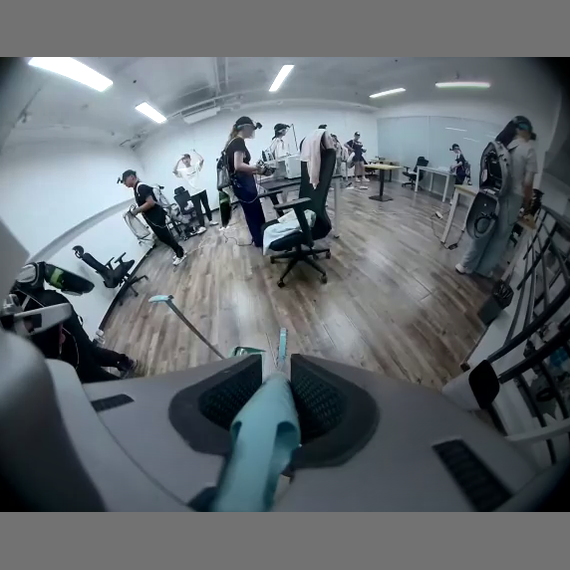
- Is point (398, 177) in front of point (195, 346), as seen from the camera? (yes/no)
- No
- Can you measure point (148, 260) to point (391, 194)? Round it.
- Straight line: 611 centimeters.
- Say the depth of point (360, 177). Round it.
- 431 centimeters from the camera.
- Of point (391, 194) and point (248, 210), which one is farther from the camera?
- Point (391, 194) sits farther back.
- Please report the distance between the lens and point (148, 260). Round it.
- Depth: 279 centimeters.
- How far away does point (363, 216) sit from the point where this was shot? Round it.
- Roughly 223 centimeters from the viewpoint.
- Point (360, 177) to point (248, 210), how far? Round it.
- Looks like 500 centimeters.
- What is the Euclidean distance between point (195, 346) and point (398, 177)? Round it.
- roughly 689 centimeters
